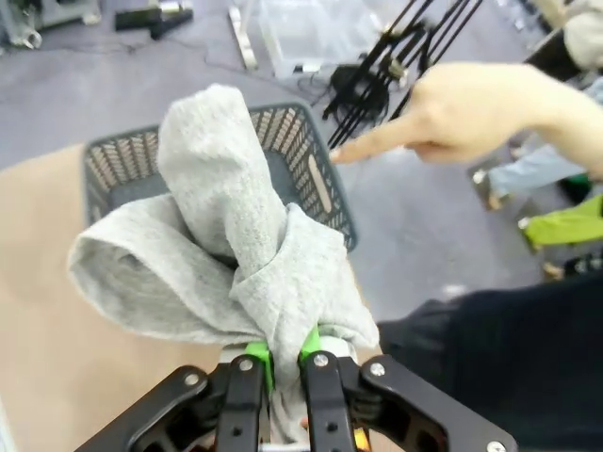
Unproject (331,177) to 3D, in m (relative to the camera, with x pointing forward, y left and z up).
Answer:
(0.431, -0.037, 0.070)

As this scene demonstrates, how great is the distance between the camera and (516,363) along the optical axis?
459 mm

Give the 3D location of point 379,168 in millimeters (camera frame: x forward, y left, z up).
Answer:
(1720, -397, 333)

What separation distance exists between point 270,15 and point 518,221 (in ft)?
6.67

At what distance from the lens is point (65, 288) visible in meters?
0.40

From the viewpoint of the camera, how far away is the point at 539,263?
6.345 feet

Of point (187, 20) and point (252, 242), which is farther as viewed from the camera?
point (187, 20)

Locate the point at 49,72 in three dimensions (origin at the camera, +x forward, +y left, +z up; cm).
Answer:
(132.8, 135.2, 86.0)

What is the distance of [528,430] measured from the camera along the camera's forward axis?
1.313ft

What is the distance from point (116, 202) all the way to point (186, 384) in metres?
0.44

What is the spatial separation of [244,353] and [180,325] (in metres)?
0.03

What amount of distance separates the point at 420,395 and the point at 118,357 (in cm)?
43.6

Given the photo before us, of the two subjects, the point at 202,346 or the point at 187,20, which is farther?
the point at 187,20

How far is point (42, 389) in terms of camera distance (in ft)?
1.12

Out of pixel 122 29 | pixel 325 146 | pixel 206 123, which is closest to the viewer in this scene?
pixel 206 123

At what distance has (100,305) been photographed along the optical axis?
112 millimetres

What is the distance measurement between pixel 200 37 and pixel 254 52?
32.9 cm

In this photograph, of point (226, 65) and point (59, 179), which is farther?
point (226, 65)

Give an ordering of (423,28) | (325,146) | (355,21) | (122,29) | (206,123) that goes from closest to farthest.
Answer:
(206,123) → (325,146) → (423,28) → (122,29) → (355,21)

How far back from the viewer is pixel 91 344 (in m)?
0.39

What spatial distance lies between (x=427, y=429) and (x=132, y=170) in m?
0.48

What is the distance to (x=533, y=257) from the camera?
1927mm

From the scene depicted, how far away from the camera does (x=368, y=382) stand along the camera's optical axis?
0.09 m
